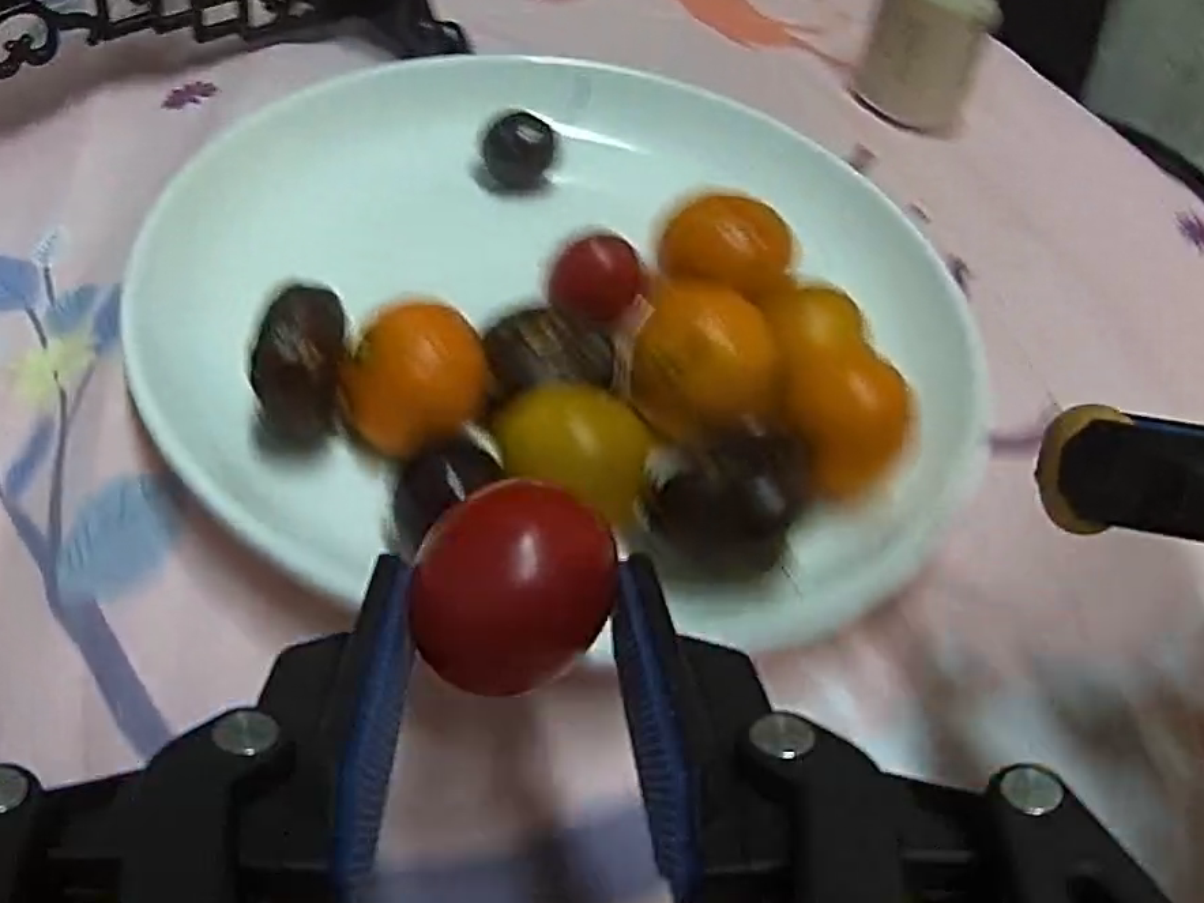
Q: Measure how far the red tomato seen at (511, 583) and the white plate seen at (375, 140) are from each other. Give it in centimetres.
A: About 23.0 centimeters.
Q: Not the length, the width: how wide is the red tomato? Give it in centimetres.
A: About 2.7 centimeters.
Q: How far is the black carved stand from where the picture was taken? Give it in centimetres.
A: About 30.3 centimeters.
